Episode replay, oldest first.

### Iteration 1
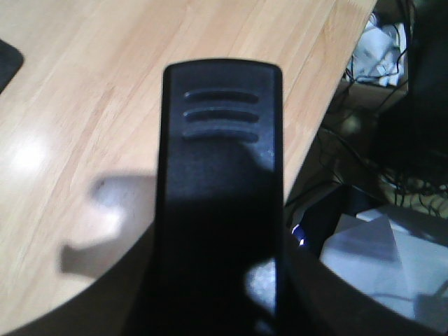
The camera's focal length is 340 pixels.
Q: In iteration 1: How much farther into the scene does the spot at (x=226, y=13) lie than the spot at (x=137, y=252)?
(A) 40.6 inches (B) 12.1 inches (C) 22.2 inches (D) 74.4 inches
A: B

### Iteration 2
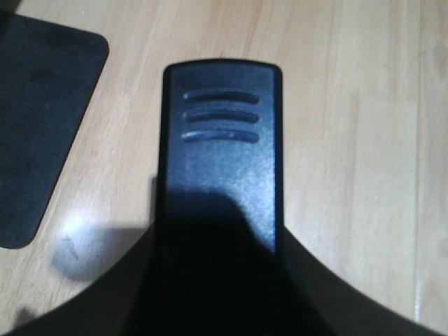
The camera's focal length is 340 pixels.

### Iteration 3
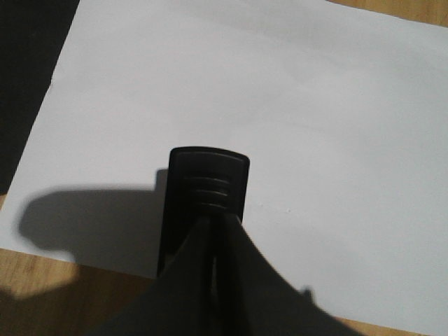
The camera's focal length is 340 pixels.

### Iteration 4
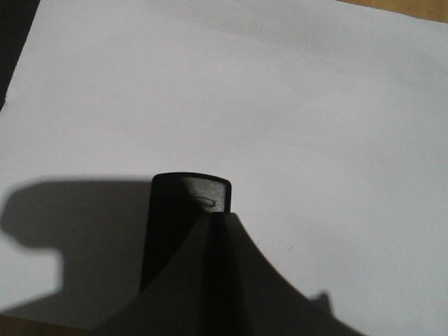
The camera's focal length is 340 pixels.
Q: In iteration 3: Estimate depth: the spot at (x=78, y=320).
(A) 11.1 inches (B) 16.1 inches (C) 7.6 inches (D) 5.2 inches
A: C
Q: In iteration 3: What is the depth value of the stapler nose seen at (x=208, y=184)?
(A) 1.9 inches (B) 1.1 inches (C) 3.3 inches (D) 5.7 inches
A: D
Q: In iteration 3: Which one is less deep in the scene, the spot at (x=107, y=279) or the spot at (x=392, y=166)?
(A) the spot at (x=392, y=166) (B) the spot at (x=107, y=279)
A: B
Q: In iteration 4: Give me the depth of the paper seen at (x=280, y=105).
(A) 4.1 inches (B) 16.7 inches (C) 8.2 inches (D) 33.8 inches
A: C
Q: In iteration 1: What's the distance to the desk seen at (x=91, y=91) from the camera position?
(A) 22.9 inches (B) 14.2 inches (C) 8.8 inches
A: B
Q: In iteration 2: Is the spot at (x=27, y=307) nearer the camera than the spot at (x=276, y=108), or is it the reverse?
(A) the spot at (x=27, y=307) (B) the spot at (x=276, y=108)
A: B
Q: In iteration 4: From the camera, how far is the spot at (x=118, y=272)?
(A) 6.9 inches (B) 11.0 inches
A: A
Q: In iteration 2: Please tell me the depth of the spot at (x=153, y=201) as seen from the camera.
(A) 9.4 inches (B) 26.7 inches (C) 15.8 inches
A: A
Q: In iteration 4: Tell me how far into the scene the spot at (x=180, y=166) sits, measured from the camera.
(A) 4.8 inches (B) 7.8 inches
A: B
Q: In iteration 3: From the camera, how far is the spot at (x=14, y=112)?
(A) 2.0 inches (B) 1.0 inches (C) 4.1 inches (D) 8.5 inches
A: D
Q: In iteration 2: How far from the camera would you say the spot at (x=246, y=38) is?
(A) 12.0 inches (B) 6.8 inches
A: A
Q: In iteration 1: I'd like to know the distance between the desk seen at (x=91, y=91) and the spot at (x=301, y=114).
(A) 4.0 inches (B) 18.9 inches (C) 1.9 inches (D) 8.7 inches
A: D
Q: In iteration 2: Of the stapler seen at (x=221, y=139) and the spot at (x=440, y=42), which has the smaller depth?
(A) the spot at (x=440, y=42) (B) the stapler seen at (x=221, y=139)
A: B
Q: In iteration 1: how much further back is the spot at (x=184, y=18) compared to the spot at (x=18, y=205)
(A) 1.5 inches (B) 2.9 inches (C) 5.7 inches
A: B
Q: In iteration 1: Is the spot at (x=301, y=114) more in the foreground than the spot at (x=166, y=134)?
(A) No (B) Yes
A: A
